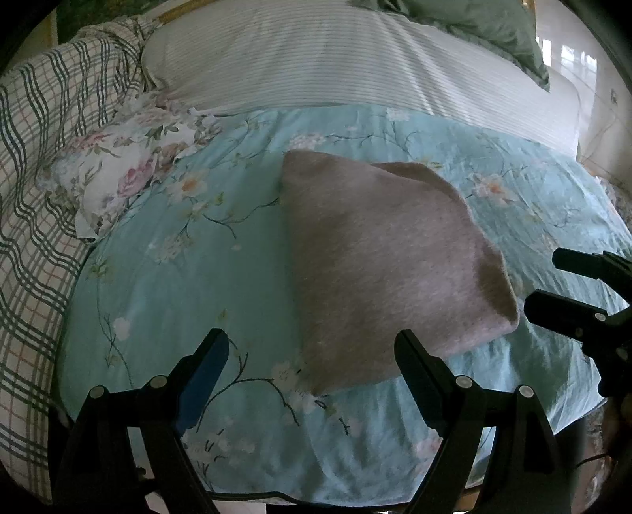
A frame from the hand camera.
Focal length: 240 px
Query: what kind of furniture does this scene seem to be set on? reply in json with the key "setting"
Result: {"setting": "a bed"}
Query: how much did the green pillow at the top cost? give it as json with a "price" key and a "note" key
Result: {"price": null, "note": "can't tell the price from a photo"}
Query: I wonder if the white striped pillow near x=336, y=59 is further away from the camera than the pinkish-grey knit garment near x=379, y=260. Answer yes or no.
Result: Yes.
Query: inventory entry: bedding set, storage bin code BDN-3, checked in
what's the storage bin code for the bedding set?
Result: the storage bin code is BDN-3.
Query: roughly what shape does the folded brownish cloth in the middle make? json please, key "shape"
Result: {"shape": "roughly four-sided, with uneven edges"}
